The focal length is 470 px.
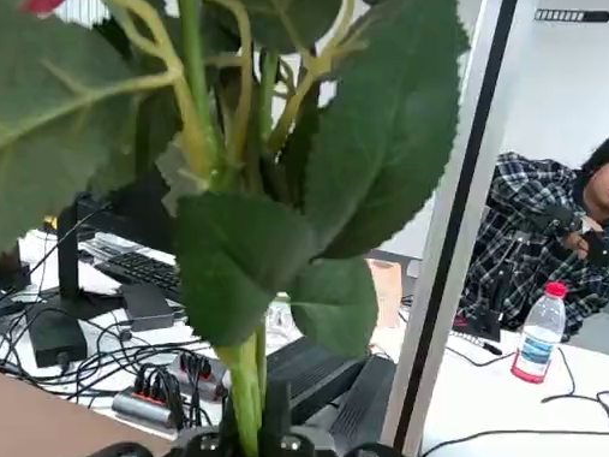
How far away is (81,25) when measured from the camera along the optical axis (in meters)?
0.082

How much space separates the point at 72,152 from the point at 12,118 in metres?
0.010

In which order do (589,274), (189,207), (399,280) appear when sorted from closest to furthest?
(189,207)
(399,280)
(589,274)

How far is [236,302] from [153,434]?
2.155 ft

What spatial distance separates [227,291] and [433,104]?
52mm

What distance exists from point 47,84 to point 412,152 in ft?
0.219

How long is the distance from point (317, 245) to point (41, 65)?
5.9 centimetres

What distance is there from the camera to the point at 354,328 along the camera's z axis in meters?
0.117

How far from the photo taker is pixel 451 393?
0.857m

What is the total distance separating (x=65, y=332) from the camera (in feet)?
2.727

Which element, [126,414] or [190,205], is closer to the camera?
[190,205]

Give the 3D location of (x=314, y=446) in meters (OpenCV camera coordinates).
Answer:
(0.002, 0.051, 0.106)

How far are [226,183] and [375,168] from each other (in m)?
0.032

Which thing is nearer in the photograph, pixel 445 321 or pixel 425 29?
pixel 425 29

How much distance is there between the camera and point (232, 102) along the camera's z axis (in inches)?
3.85

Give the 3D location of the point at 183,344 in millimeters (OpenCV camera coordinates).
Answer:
(-238, 227, 894)

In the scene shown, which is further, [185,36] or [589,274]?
[589,274]

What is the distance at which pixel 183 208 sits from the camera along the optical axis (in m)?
0.084

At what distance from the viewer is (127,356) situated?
83.0 centimetres

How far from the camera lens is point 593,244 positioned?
1.641 m

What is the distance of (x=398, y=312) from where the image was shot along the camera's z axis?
3.578 feet

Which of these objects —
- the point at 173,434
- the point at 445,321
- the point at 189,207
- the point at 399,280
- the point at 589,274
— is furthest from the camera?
the point at 589,274

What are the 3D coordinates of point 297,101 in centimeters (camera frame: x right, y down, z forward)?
(-0.2, -2.6, 9.7)
